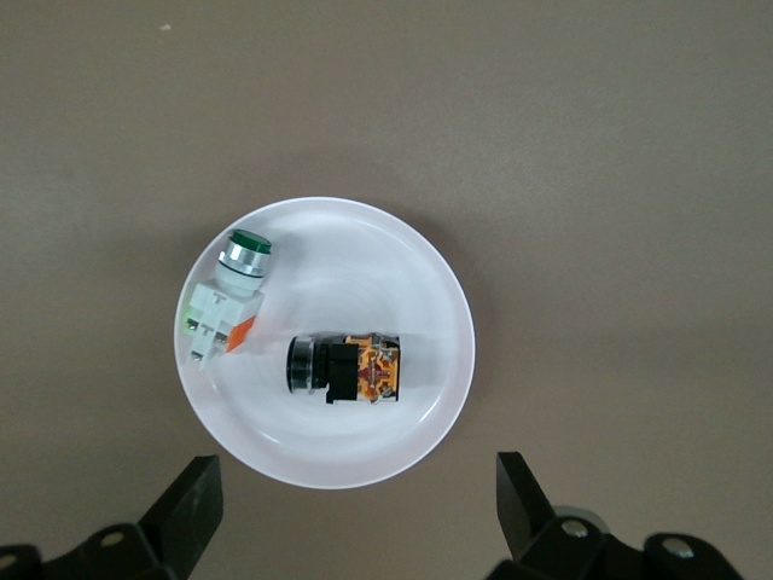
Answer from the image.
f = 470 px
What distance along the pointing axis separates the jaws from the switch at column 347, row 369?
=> 11.2 cm
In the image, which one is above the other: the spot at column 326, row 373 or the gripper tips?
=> the spot at column 326, row 373
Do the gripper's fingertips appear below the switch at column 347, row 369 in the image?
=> yes
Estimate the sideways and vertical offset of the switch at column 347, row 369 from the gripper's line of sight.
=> 1.3 cm left, 0.2 cm up
